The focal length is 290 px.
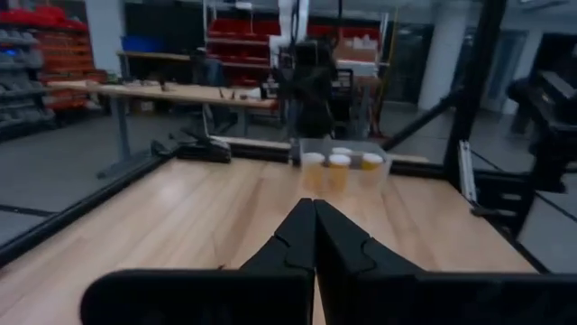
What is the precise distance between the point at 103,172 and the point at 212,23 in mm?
2795

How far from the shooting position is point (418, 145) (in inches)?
153.18

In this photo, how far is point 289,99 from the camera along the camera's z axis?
56.2 cm

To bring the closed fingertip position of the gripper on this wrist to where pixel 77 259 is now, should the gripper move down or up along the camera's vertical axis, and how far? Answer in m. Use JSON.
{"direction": "down", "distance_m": 0.106}

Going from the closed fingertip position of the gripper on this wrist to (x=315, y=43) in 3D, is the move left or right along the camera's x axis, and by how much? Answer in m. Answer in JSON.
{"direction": "right", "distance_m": 0.039}

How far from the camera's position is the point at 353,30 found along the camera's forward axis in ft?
11.690

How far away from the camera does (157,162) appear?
0.699 meters

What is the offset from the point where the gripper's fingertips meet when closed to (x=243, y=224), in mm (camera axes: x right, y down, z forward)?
(-89, 81, 389)

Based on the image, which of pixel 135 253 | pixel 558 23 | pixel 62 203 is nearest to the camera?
pixel 135 253

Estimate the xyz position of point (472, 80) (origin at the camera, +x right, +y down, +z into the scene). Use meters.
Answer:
(0.430, -0.200, 0.682)

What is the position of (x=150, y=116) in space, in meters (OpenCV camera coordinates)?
(-2.208, -0.770, 4.583)

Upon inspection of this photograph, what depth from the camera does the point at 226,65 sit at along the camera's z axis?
13.072 feet

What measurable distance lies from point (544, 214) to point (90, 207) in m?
3.292

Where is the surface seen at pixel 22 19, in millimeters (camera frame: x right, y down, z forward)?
(-3106, -1694, 3361)

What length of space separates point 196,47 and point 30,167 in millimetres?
2826

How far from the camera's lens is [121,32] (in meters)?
4.619

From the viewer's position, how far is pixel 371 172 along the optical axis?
0.622 m

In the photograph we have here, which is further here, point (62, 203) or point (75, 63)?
point (75, 63)

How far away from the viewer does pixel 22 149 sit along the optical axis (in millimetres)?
2962

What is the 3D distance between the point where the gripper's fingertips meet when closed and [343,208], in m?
0.481

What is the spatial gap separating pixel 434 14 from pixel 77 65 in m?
5.358

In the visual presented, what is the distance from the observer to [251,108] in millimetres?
2184

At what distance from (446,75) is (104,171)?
5.070m

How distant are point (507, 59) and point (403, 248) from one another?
602.0cm

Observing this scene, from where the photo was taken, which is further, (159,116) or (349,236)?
(159,116)

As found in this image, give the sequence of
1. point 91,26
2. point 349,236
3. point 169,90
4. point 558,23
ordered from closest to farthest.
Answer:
point 349,236
point 169,90
point 91,26
point 558,23
